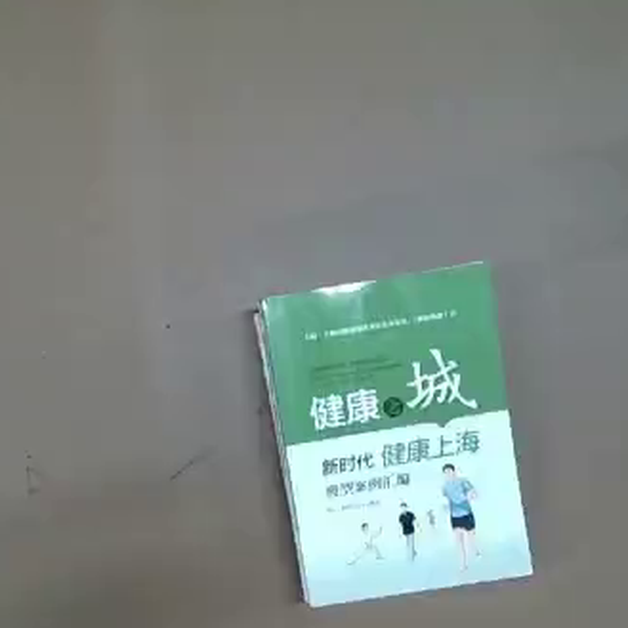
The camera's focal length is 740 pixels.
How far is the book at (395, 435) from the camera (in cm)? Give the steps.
Actual size ≈ 23.9 cm
Edge pixels: (370, 281), (420, 590)
Size in pixels = √((420 − 370)² + (590 − 281)²) = 313 px
Depth = focal length × actual size ÷ size in pixels = 740 × 23.9 ÷ 313 = 56.5 cm
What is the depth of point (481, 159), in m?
0.593
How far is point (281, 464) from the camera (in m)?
0.574
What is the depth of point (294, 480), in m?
0.563
